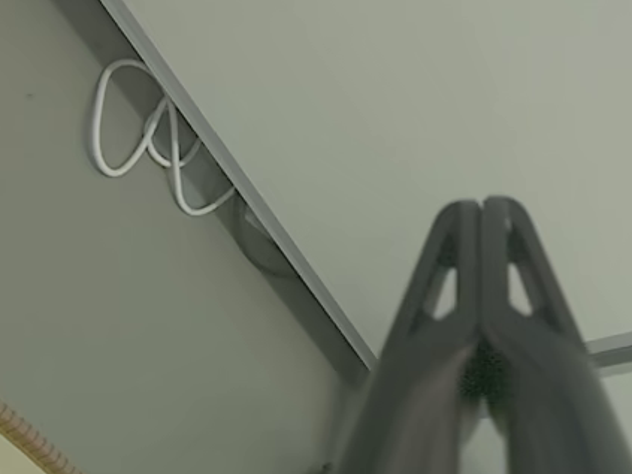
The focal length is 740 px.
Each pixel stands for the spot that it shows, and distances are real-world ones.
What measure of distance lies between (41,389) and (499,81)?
0.49 m

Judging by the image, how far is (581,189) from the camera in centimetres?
75.3

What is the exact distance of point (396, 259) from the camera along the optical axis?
88.4cm

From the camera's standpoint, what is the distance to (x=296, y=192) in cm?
85.7

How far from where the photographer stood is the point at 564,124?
709 millimetres

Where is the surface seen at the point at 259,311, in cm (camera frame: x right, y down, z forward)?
(-6.4, 9.0, 95.5)

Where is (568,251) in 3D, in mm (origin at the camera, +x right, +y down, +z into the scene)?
(288, 20, 805)

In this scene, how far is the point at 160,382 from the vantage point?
2.599 ft

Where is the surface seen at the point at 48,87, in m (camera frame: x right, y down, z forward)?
(-0.249, -0.146, 0.765)

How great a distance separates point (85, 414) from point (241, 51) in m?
0.36

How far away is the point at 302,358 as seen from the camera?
1006mm

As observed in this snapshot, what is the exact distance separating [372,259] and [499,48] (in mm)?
320

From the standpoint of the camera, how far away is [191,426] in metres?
0.81

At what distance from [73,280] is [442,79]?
39.0 cm

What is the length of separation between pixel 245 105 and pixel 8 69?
0.701ft

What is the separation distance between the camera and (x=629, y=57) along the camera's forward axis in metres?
0.65

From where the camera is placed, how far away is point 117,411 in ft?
2.43

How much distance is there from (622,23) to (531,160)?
0.18m
